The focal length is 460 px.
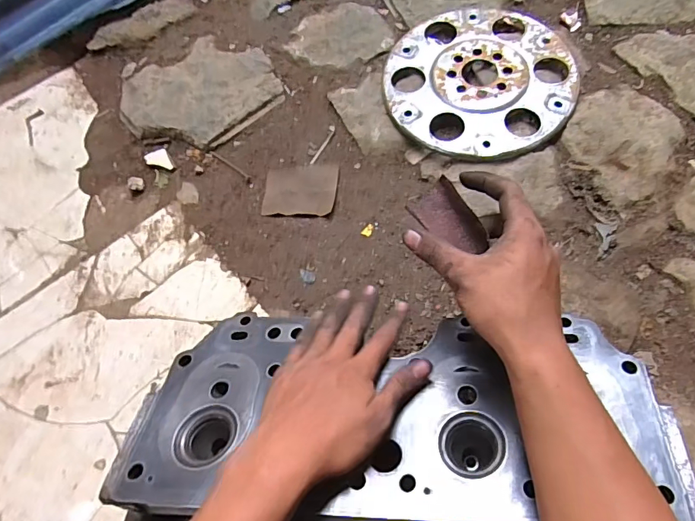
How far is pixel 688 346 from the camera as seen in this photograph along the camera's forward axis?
469mm

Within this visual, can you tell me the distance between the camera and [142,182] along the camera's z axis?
672 mm

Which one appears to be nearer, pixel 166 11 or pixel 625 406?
pixel 625 406

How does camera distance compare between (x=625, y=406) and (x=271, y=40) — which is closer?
(x=625, y=406)

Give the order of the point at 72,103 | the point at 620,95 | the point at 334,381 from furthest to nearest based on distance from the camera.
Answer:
the point at 72,103 > the point at 620,95 > the point at 334,381

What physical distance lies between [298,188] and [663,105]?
498 millimetres

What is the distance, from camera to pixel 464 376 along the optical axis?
1.230 ft

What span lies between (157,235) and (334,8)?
421mm

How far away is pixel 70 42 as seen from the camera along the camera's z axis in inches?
31.66

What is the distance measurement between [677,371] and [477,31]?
516 mm

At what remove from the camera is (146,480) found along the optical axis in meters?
0.377

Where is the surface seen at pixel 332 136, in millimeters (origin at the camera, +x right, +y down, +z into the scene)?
(-17, -171, 648)

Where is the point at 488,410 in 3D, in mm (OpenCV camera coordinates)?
(113, 120, 356)

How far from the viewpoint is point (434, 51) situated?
646 millimetres

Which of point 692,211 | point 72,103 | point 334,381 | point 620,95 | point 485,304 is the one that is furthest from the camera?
point 72,103

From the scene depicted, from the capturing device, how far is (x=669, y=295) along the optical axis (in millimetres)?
488

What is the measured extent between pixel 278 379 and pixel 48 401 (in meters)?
0.351

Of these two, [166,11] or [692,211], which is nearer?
[692,211]

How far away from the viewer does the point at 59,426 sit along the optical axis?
0.566 metres

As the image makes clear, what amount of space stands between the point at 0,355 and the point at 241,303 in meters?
0.291

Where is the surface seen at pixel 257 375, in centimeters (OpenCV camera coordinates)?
(-7.6, 10.1, 41.9)

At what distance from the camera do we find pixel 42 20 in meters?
0.764

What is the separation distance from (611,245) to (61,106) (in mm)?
787
